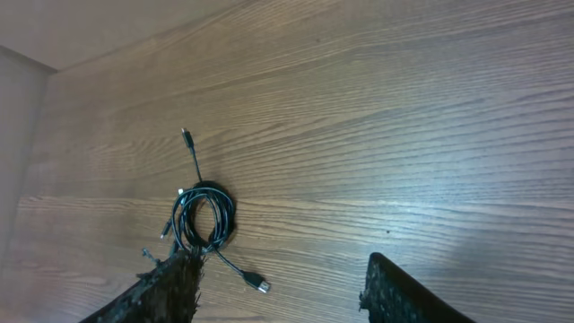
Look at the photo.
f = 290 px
Tell me the distance between the surface at (x=116, y=281) and the surface at (x=517, y=183).
(A) 140 centimeters
(B) 32 centimeters
(C) 15 centimeters
(D) 67 centimeters

D

What is the true 3D distance from the surface at (x=557, y=297) to the surface at (x=390, y=240)?
(A) 22 centimeters
(B) 15 centimeters

B

Can you tell how far the surface at (x=390, y=240) is from the camera?
(A) 35 centimeters
(B) 62 centimeters

A

